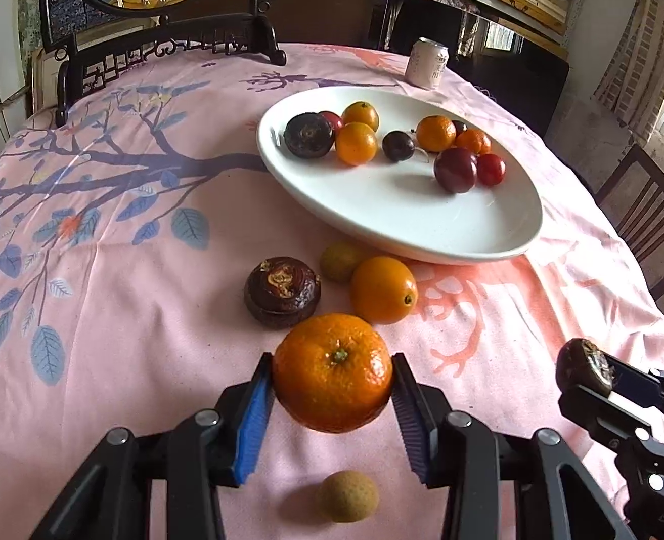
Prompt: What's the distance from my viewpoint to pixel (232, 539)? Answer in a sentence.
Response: The depth of pixel (232, 539) is 9 cm.

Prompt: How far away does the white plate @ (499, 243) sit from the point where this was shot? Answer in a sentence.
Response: The camera's distance to the white plate @ (499, 243) comes out to 21 cm.

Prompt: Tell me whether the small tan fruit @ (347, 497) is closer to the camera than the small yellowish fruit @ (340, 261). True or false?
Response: True

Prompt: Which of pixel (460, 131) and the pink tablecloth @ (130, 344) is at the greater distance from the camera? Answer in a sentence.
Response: Of the pair pixel (460, 131) and the pink tablecloth @ (130, 344), the one farther out is pixel (460, 131).

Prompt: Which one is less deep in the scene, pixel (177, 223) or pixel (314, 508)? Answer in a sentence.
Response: Pixel (177, 223) and pixel (314, 508) differ in depth, and the closer of them is pixel (314, 508).

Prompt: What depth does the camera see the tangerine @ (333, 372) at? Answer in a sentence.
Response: Measured from the camera, the tangerine @ (333, 372) is 10 cm away.

